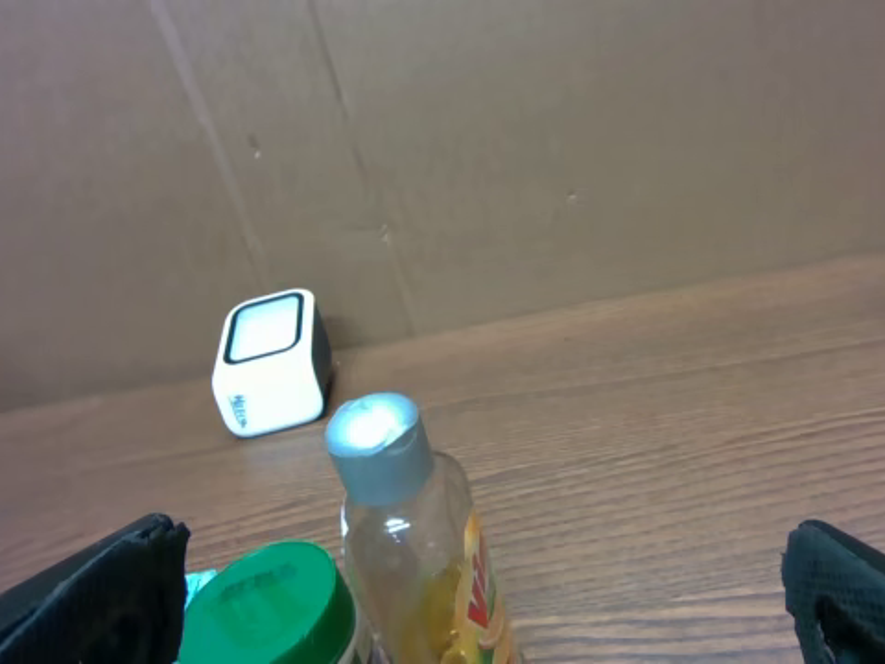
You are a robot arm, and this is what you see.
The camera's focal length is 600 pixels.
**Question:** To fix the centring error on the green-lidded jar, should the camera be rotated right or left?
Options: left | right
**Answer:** left

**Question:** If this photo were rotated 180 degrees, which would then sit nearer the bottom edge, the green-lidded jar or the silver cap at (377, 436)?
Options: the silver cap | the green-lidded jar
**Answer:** the silver cap

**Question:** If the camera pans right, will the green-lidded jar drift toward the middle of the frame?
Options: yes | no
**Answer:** no

